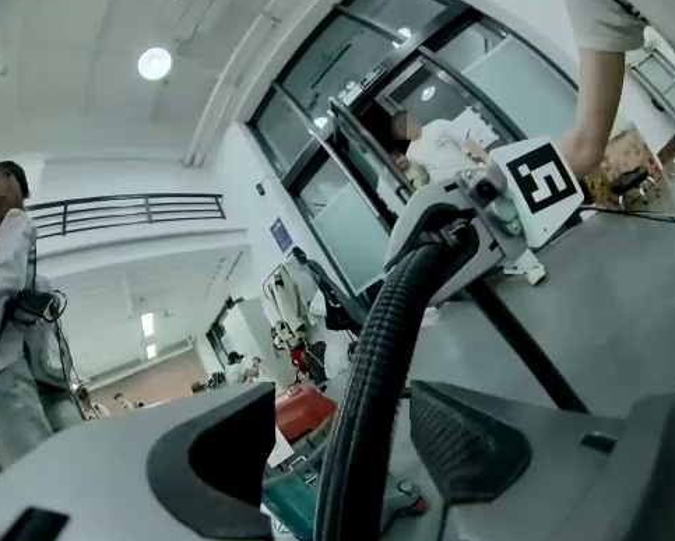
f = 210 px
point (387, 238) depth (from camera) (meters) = 2.51
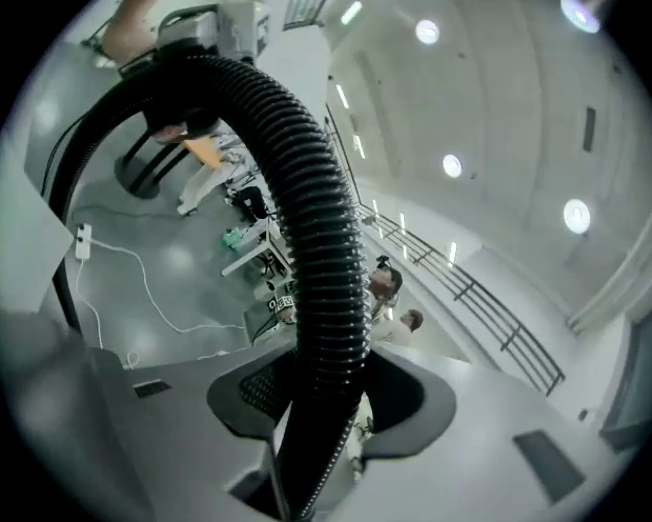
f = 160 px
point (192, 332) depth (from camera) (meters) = 0.96
